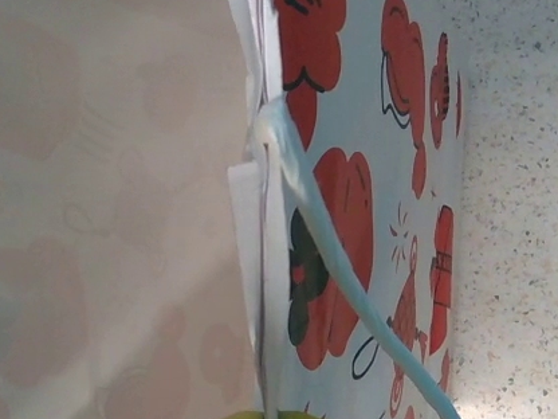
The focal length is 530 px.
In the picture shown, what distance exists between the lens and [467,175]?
316 mm

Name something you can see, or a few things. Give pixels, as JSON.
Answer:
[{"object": "bag wall", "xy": [370, 184]}]

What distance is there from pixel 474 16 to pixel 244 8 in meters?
0.275

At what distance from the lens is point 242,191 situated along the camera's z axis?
8.2cm

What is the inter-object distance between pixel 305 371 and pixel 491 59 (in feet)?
0.892

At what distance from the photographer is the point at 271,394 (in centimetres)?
7.7

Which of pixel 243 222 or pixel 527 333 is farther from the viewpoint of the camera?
pixel 527 333

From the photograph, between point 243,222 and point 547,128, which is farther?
point 547,128

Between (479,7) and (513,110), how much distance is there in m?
0.065

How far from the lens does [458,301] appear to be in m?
0.314

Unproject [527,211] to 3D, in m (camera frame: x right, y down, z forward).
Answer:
(0.141, 0.001, 0.302)

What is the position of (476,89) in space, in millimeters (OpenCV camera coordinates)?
(116, -70, 317)

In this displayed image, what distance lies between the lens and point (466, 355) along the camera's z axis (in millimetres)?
310

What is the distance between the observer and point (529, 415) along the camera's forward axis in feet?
0.965

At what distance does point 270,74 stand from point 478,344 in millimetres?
271

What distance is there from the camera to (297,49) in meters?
0.097

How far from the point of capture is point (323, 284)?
4.11 inches
